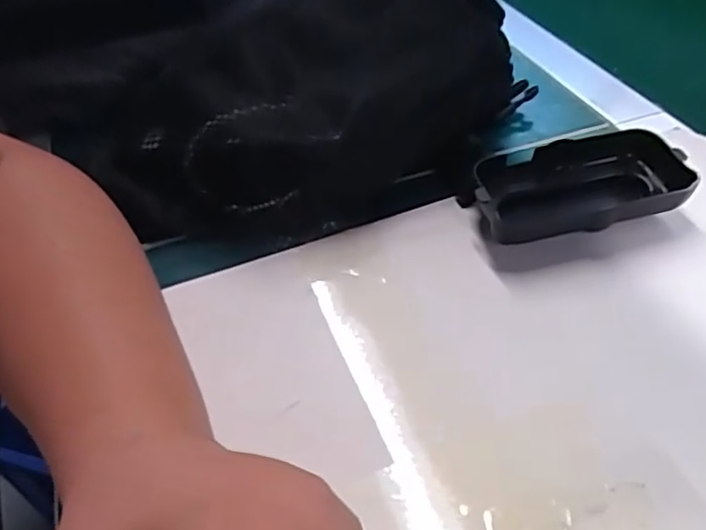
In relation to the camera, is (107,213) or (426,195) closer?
(107,213)

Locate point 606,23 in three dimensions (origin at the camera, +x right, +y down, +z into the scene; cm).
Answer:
(47.2, -45.0, 116.2)

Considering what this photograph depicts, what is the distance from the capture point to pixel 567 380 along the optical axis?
0.903 ft

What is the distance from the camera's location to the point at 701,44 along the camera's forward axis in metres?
1.094

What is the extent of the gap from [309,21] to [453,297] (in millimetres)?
193

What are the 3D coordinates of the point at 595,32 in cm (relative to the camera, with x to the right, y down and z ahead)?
(43.4, -41.5, 111.5)

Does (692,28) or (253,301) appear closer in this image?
(253,301)

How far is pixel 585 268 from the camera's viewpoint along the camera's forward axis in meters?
0.312

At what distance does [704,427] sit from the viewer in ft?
0.816

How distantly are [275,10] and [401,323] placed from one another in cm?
20.9

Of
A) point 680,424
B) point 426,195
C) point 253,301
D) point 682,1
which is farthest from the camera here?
point 682,1

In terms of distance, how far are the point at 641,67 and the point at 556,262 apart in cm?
105.5

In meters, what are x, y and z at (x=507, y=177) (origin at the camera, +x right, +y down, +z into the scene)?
(0.086, -0.049, 0.347)

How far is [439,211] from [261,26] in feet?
0.534

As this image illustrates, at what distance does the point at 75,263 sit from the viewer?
24.8 cm

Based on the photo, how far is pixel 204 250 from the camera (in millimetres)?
339

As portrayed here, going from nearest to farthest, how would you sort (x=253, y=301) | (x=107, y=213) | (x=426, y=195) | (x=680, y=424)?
(x=680, y=424)
(x=107, y=213)
(x=253, y=301)
(x=426, y=195)

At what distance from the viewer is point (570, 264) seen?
1.038 ft

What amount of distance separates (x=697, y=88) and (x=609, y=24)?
0.213 meters

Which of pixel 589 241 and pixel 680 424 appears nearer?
pixel 680 424

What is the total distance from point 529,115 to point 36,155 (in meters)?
0.293

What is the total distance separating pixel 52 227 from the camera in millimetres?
259

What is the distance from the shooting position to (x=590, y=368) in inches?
10.80
